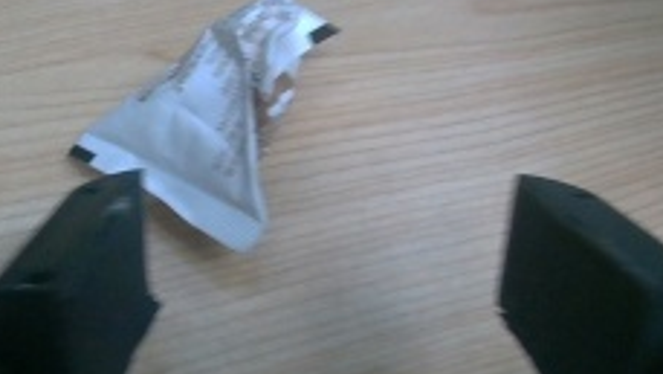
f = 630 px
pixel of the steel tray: No steel tray visible.
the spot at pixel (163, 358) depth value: 11 centimeters.
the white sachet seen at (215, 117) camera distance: 12 centimeters.
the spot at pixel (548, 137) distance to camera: 16 centimeters.
